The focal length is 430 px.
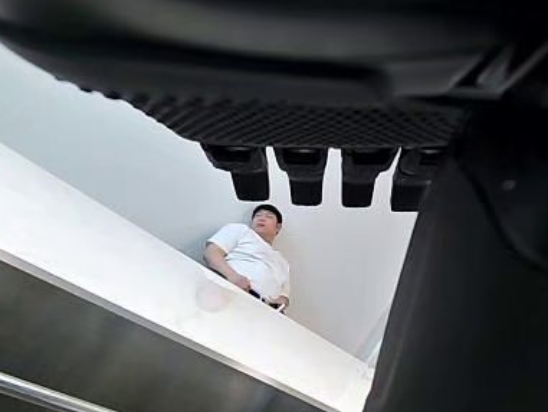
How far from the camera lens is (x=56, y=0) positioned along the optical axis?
4.9 centimetres

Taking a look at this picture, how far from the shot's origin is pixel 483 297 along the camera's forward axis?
0.154ft

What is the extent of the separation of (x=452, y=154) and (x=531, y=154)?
0.011 m

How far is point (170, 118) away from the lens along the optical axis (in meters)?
0.082

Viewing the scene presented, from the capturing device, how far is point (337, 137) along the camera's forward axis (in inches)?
3.18

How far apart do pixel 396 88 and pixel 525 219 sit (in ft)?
0.069

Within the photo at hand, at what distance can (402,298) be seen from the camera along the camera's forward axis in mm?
62

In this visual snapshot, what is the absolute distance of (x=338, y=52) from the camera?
0.048m

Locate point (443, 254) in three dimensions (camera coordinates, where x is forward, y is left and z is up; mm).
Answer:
(52, -22, -6)

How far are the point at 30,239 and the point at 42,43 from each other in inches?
22.46

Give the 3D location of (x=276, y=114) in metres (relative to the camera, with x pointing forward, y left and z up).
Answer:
(0.075, -0.001, 0.015)

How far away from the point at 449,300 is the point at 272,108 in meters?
0.042

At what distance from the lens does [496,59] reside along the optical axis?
4.6cm

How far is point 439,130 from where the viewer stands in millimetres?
69

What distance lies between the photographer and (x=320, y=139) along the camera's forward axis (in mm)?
84

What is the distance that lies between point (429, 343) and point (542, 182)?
2.4 cm

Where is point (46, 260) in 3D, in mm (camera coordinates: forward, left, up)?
(521, 255, -64)

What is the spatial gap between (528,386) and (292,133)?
57 mm
